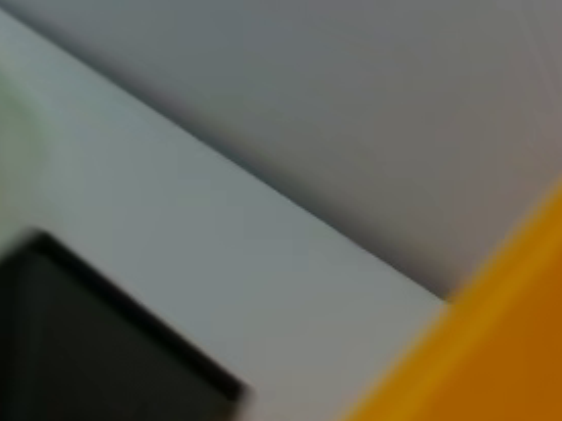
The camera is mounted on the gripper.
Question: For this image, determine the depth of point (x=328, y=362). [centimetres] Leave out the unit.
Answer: 44.9

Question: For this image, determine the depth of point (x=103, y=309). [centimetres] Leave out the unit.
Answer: 31.3

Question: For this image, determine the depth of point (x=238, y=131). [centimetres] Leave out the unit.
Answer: 50.5

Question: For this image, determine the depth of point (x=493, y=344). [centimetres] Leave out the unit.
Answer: 32.9

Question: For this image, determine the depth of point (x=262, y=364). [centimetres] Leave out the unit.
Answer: 44.2

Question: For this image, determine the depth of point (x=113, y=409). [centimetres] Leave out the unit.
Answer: 33.0

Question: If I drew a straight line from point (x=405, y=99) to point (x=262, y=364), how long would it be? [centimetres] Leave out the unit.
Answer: 10.8

